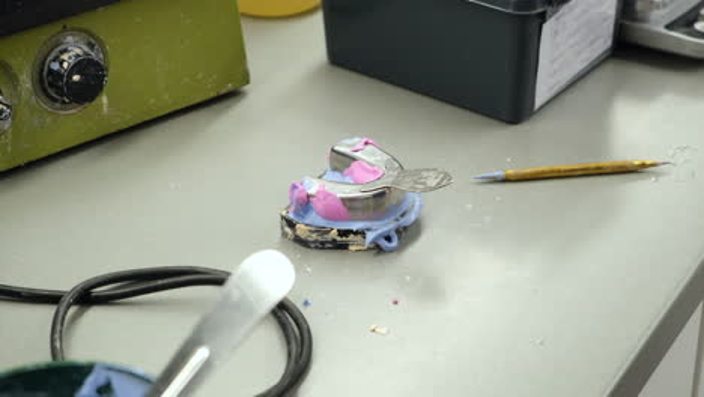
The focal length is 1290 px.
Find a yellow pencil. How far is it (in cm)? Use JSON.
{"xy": [570, 170], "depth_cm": 94.2}
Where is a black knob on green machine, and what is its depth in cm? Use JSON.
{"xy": [74, 75], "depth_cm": 96.6}
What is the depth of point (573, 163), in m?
0.959
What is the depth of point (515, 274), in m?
0.864
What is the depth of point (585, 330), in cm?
82.0
